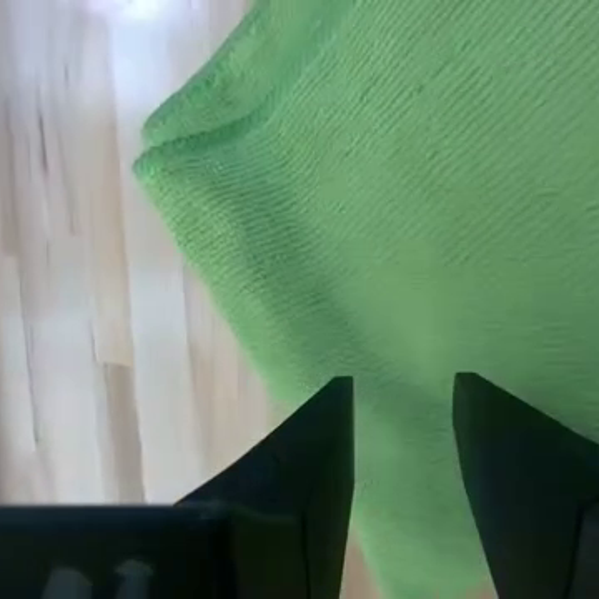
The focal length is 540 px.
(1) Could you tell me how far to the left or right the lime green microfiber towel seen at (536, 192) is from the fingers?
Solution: Right: 3 cm.
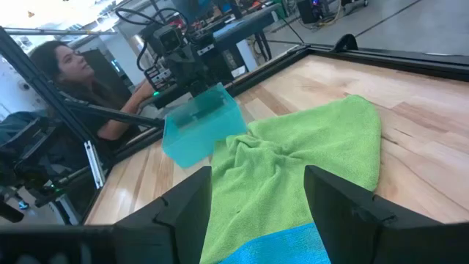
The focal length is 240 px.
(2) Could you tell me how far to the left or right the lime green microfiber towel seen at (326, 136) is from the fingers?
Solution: Right: 13 cm.
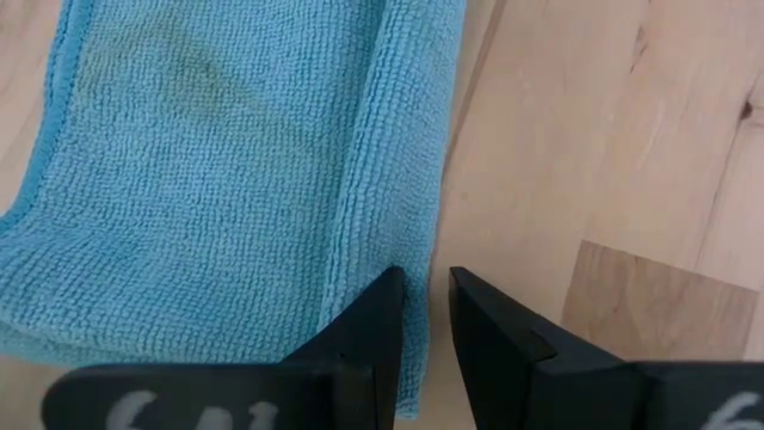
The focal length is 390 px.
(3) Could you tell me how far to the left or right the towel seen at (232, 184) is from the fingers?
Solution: Left: 5 cm.
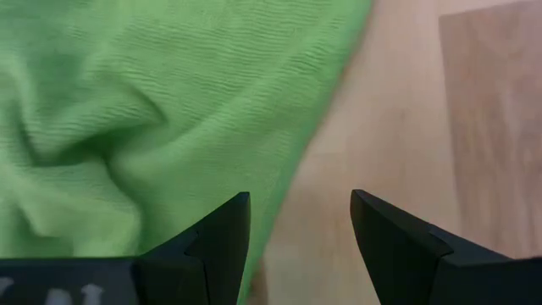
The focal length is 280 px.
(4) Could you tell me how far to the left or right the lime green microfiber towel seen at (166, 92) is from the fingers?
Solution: Left: 6 cm.
